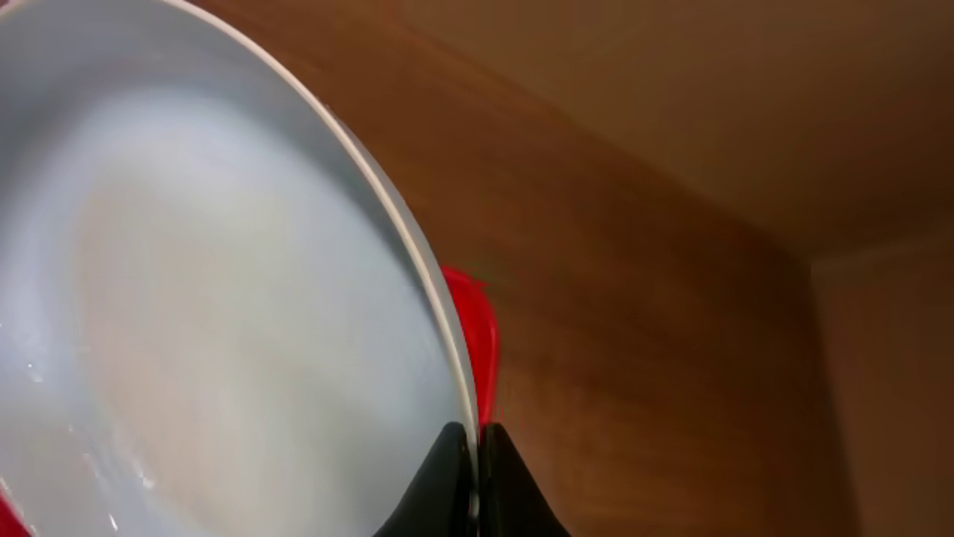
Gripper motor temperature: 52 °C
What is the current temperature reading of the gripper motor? The gripper motor temperature is 52 °C.
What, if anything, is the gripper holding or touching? The gripper appears to be grasping the rim of a white dish.
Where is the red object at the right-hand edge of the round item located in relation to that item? It is partly hidden behind the round item.
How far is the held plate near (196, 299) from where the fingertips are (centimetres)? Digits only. 7.4
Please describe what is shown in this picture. A dark gripper is at the rim of a round white dish, with a red object partly hidden behind it and a brown wooden surface in the background.
